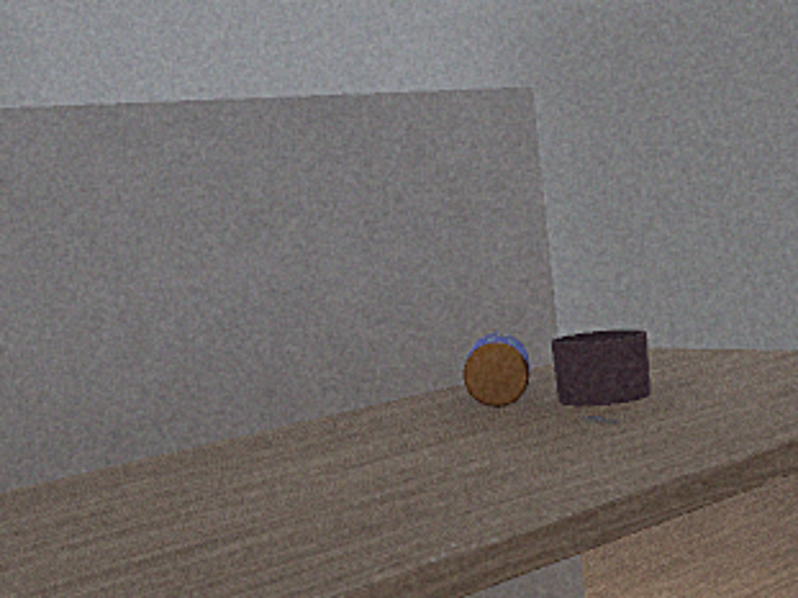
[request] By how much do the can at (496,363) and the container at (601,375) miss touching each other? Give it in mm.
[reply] 28
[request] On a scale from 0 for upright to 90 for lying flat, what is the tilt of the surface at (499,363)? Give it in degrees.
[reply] 1
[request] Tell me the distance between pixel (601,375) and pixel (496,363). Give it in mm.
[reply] 123
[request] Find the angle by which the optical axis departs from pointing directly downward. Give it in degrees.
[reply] 86
